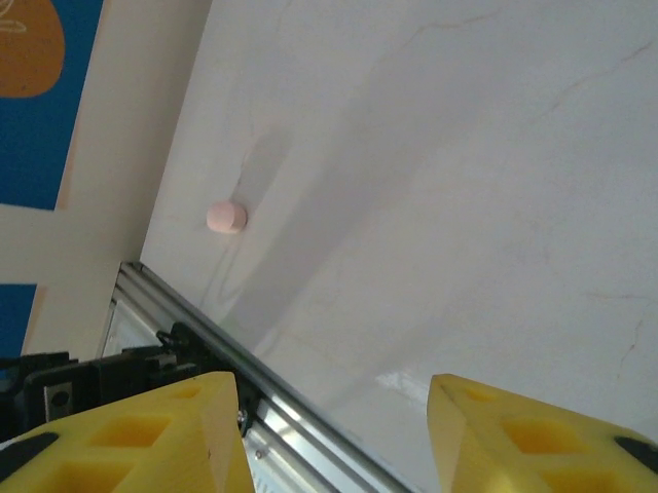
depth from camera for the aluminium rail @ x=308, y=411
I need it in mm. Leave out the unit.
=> 445
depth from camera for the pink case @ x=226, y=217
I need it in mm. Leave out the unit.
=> 523
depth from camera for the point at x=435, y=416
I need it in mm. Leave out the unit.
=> 89
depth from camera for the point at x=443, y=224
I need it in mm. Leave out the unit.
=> 369
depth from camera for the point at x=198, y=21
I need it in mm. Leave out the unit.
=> 688
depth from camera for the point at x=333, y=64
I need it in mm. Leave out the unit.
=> 468
